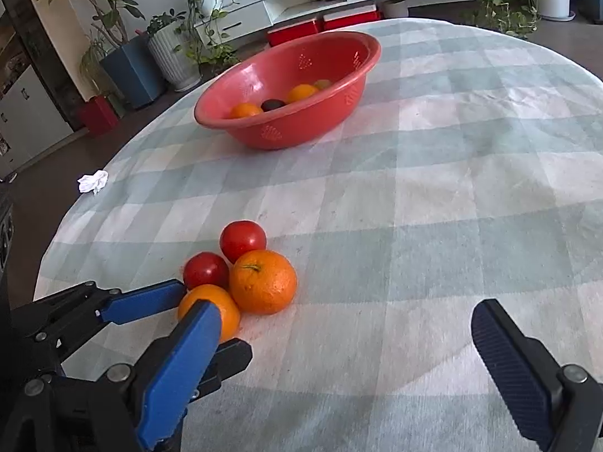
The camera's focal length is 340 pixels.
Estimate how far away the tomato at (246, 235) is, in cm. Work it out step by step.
True size: about 3.0 cm
Opposite edges: (220, 248), (262, 229)
Size in pixels = sqrt((262 - 220)^2 + (248 - 229)^2) = 46 px
Distance = focal length * true size / size in pixels = 340 * 3.0 / 46 = 22.2 cm
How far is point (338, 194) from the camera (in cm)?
25.0
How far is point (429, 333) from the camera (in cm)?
16.0
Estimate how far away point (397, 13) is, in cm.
181.8
